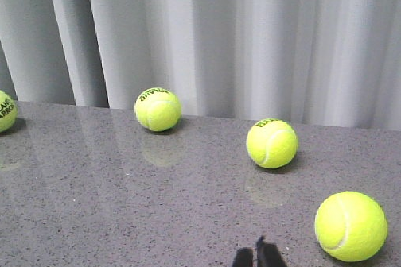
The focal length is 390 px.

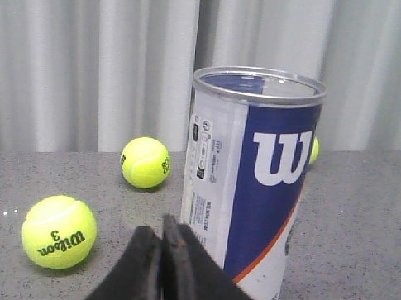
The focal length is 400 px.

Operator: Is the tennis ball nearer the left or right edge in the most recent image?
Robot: left
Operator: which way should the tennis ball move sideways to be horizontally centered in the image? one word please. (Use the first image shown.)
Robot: left
